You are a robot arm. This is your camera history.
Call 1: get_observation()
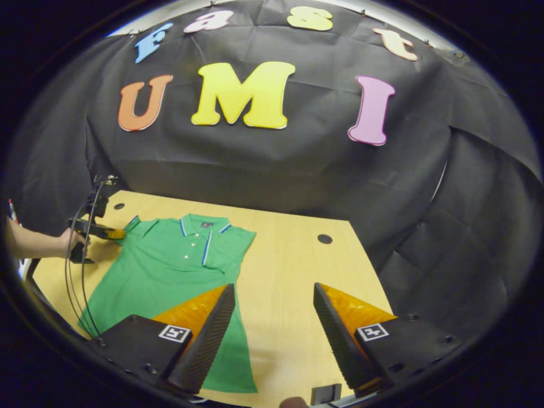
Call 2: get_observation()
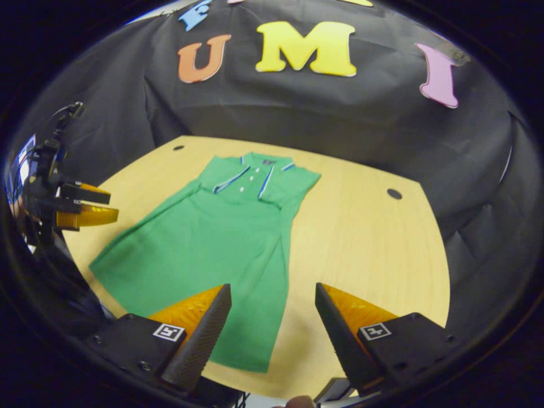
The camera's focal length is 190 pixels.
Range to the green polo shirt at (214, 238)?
Approximately 32.7 centimeters
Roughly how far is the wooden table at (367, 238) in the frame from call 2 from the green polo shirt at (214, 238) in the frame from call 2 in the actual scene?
Approximately 30.7 centimeters
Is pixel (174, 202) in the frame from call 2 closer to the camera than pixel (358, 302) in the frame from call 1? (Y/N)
N
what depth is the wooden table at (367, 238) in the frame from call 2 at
Approximately 33.3 centimeters
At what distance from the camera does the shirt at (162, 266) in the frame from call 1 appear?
Approximately 38.4 centimeters
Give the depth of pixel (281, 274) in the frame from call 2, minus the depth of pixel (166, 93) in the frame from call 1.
-22.8 centimeters
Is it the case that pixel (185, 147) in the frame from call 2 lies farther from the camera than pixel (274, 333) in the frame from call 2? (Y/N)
Y
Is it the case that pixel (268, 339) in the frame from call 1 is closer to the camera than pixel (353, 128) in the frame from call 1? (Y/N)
Y
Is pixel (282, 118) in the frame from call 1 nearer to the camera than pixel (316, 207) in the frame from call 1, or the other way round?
Pixel (282, 118) in the frame from call 1
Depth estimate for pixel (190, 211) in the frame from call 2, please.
Approximately 38.2 centimeters
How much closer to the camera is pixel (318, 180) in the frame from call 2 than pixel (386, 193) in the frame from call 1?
13.6 centimeters
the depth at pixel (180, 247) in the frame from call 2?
Approximately 30.2 centimeters
